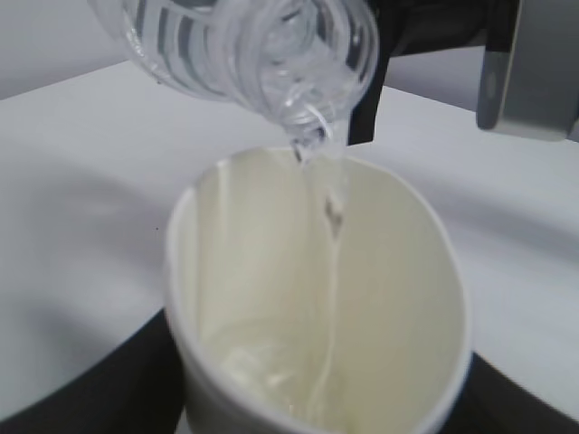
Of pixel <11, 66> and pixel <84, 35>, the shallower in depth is pixel <11, 66>.
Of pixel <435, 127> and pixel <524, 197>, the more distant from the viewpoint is pixel <435, 127>.
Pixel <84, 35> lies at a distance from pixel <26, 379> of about 393 millimeters.
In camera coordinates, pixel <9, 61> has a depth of 409 millimeters.
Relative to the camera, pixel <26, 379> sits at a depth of 198 millimeters.
